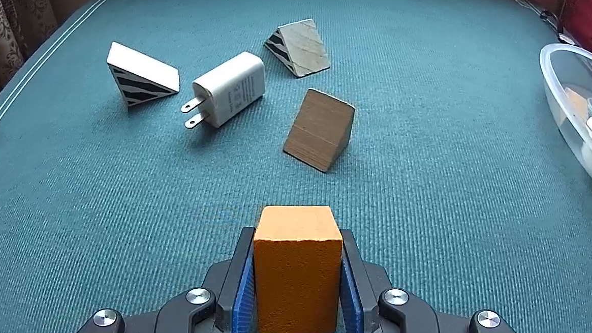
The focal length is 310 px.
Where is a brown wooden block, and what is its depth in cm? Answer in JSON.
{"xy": [318, 138], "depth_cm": 17.0}
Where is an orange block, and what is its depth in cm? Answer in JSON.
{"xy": [298, 241], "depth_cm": 9.9}
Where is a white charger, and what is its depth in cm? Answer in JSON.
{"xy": [230, 87], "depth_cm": 17.8}
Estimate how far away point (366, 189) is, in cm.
16.3
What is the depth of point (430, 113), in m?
0.202
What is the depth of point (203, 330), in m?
0.069
